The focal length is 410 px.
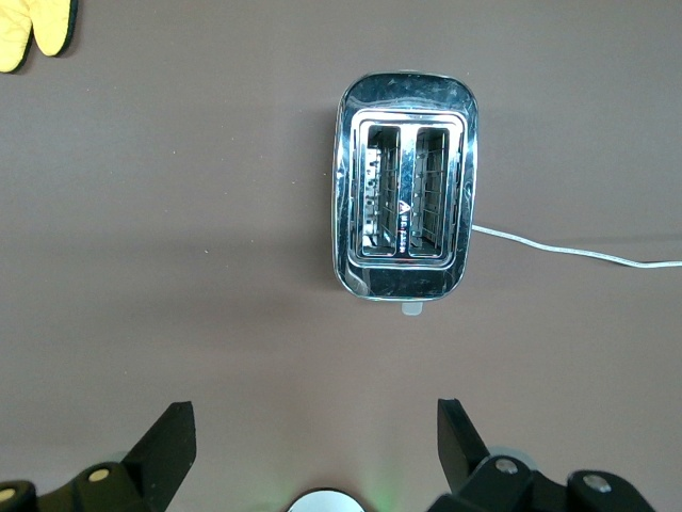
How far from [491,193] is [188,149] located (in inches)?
18.22

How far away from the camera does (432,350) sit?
0.673 meters

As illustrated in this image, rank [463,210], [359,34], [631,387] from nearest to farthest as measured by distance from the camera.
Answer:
[463,210] < [359,34] < [631,387]

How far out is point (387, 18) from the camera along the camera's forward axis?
0.582 m

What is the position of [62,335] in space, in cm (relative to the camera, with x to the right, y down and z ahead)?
(-45.5, 12.6, 66.1)

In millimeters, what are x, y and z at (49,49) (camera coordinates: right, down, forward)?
(-416, -294, 578)

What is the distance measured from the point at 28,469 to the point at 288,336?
51.2cm

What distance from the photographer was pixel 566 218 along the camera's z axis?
636mm

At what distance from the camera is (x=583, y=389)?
688 mm

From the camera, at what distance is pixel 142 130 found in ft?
1.990

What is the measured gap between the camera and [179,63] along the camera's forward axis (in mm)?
591

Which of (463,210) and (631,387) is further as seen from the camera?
(631,387)

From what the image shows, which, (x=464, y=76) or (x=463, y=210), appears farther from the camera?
(x=464, y=76)

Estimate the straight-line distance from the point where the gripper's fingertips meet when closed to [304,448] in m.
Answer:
0.603

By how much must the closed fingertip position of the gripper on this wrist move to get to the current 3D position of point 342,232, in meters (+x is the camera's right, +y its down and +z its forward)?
(0.010, -0.088, 0.292)

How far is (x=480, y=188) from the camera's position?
62.7cm

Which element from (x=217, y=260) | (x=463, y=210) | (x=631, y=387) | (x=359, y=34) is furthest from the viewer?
(x=631, y=387)

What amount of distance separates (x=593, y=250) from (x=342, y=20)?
515 mm

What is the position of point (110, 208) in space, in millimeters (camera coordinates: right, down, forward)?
(-357, -75, 626)

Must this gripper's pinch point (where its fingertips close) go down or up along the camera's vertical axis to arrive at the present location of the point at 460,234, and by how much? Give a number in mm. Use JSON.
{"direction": "up", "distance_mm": 86}

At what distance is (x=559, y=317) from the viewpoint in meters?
0.665

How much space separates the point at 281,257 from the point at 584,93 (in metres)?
0.514

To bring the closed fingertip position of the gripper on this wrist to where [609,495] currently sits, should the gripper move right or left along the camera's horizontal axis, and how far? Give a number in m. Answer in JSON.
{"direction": "right", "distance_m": 0.070}

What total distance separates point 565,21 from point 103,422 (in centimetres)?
95.5

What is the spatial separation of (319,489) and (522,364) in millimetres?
411

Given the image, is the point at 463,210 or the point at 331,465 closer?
the point at 463,210

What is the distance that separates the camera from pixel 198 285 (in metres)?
0.649
